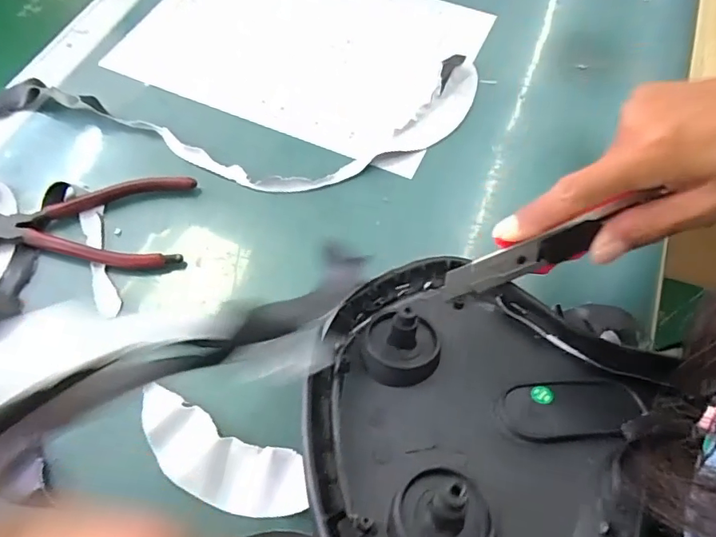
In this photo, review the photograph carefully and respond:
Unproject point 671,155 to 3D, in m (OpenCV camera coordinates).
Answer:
(0.136, -0.049, 0.218)

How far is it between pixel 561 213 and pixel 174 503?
0.250 m

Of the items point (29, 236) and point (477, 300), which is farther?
point (29, 236)

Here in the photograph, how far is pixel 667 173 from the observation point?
8.70 inches

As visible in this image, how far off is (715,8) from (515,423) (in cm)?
84.5

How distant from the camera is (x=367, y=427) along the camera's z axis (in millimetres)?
243

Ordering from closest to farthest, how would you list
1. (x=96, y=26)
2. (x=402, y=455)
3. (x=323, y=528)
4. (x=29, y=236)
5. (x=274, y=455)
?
(x=323, y=528)
(x=402, y=455)
(x=274, y=455)
(x=29, y=236)
(x=96, y=26)

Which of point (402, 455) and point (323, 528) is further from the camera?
point (402, 455)

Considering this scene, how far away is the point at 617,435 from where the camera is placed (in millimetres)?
234

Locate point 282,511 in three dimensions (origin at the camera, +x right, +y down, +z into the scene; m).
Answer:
(-0.041, 0.131, 0.273)

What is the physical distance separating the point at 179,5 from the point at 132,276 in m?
0.291

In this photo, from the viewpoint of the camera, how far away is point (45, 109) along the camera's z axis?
426mm

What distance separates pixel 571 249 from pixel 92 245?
0.313 m

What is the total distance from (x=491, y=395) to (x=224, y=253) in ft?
0.672

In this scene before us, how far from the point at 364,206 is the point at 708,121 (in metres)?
0.214

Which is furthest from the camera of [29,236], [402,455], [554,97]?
[554,97]

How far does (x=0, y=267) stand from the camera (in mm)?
348

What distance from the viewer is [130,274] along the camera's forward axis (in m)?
0.347

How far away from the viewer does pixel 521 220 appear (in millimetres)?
257

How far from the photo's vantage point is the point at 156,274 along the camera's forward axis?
13.70 inches

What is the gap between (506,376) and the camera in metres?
0.258

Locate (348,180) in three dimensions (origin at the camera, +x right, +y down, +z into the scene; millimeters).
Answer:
(-7, -66, 383)

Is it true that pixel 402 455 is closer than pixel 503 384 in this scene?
Yes
